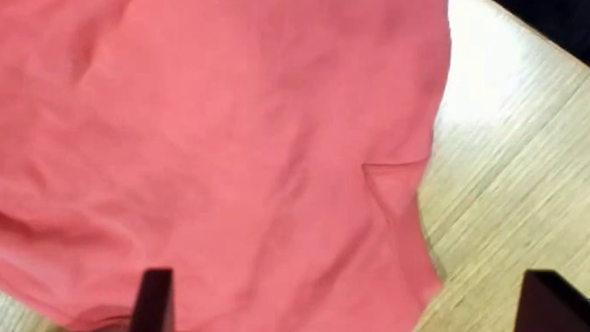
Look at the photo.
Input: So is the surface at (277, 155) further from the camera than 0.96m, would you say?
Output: no
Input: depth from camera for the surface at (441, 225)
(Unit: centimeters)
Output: 50cm or so.
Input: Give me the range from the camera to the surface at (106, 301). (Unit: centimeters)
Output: Depth: 53cm.
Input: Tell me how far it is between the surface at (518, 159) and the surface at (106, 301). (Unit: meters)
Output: The distance is about 0.34m.
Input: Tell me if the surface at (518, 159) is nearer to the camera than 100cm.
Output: yes
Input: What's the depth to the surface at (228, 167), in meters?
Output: It's roughly 0.47m from the lens.
